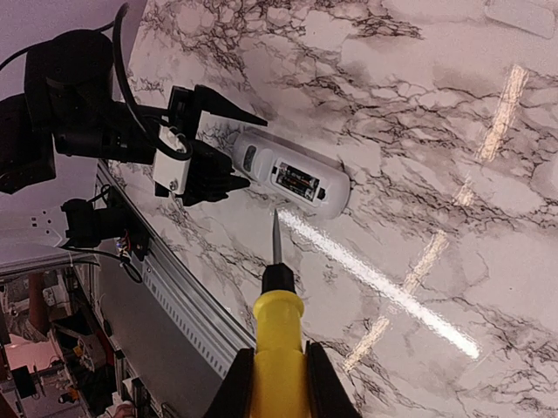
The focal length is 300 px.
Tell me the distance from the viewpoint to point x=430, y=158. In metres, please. 0.216
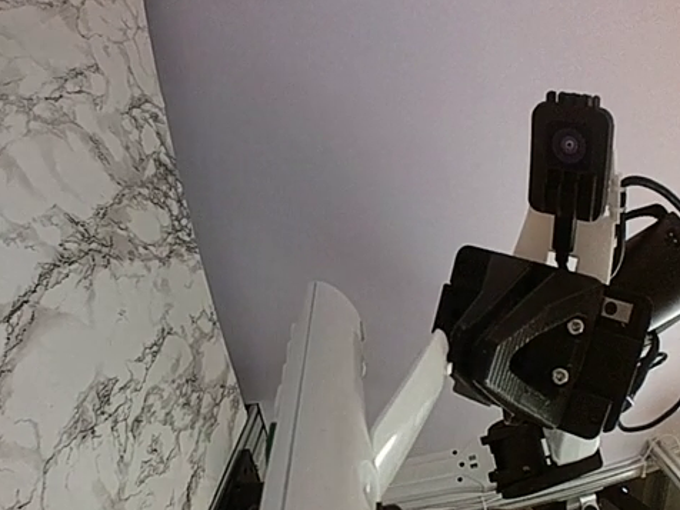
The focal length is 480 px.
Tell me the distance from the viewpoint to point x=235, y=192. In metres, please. 0.696
